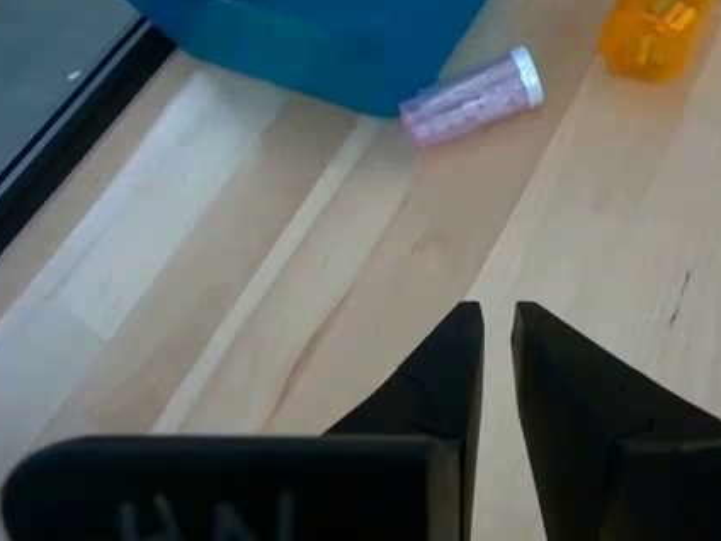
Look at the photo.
In the image, the purple vial is, relative to the orange bottle, on the left.
The vertical direction in the picture that takes the purple vial to the orange bottle is up.
